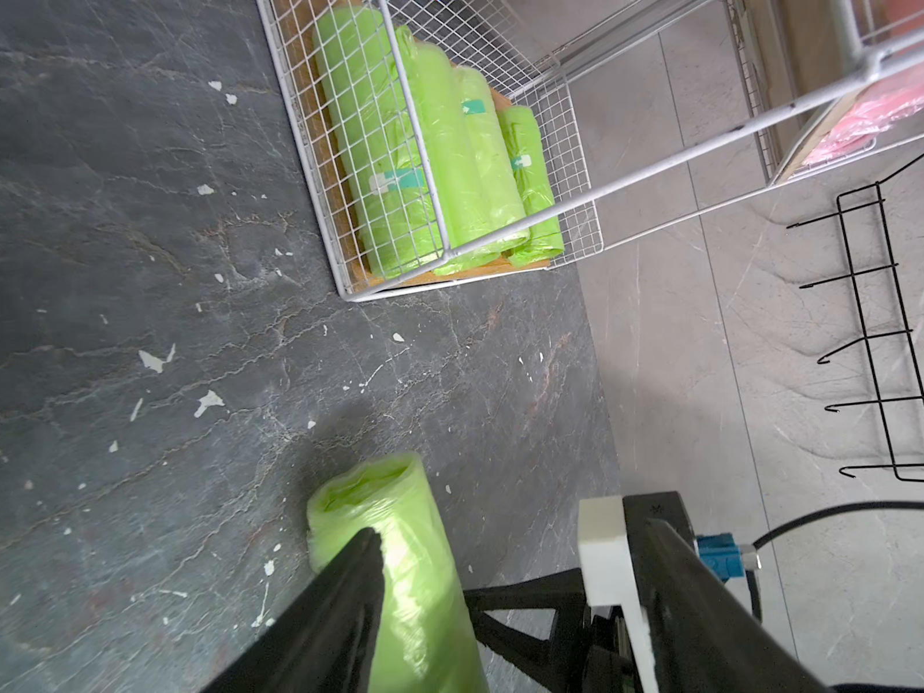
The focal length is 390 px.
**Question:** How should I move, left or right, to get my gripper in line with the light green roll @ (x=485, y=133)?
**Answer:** It's left for the light green roll @ (x=485, y=133).

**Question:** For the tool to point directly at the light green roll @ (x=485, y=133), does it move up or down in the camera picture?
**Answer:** The gripper should go up.

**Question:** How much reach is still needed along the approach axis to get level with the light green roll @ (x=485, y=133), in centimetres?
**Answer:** The light green roll @ (x=485, y=133): 26.5 centimeters.

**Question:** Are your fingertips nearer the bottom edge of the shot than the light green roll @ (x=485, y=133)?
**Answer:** Yes.

